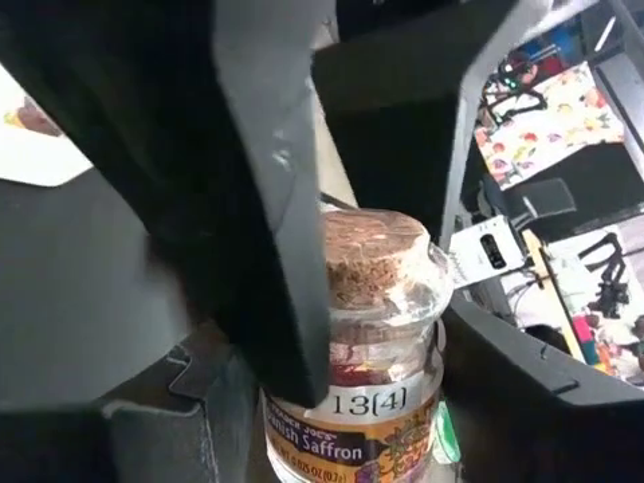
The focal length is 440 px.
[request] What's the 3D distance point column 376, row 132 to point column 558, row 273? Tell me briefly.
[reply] roughly 3523 millimeters
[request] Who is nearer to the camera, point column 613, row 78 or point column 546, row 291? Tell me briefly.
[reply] Point column 546, row 291.
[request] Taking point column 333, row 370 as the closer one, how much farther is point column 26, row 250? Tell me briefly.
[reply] Around 169 millimeters, I think.
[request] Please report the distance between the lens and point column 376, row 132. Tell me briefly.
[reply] Somewhere near 114 millimeters.
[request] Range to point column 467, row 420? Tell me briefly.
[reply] Roughly 84 millimeters from the viewpoint.
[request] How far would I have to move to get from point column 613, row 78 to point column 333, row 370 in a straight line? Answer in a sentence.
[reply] My estimate is 4226 millimeters.
